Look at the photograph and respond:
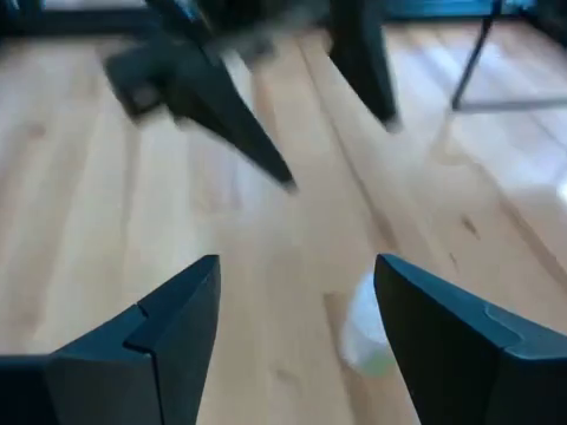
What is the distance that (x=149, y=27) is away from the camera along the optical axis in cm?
50.5

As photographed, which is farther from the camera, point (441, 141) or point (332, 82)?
point (332, 82)

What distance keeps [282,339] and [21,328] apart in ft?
0.524

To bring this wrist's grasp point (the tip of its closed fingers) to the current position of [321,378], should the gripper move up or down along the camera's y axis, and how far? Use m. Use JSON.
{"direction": "down", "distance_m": 0.075}

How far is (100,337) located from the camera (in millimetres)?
61

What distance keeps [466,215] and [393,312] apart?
242 millimetres

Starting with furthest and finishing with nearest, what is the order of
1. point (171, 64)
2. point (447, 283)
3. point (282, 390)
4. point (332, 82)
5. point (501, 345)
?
point (332, 82), point (282, 390), point (171, 64), point (447, 283), point (501, 345)

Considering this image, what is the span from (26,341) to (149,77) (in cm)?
17.4

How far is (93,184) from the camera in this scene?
31.5 cm

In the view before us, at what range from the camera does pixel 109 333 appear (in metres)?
0.062

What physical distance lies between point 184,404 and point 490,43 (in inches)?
23.82

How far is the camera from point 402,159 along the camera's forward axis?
1.149 feet

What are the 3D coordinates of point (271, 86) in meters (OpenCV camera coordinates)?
(-0.014, -0.141, 0.430)

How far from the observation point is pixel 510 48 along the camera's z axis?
512 millimetres

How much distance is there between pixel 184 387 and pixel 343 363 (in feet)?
0.552

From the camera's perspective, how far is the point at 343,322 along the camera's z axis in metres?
0.240

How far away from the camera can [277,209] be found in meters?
0.303

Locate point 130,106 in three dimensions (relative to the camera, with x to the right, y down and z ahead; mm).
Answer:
(-78, -54, 192)

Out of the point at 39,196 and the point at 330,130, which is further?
the point at 330,130

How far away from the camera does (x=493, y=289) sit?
0.854 feet

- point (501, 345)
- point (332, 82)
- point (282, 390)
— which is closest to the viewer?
point (501, 345)

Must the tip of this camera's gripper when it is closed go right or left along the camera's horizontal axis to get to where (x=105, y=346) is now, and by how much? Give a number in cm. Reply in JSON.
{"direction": "left", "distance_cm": 3.5}

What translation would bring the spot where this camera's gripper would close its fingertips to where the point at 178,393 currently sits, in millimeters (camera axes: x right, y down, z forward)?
(-26, 15, -40)

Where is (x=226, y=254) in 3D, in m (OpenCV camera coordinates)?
(-0.041, 0.030, 0.272)

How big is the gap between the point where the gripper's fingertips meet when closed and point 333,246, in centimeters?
17.4

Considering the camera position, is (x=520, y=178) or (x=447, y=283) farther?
(x=520, y=178)

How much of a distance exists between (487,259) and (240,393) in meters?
0.194
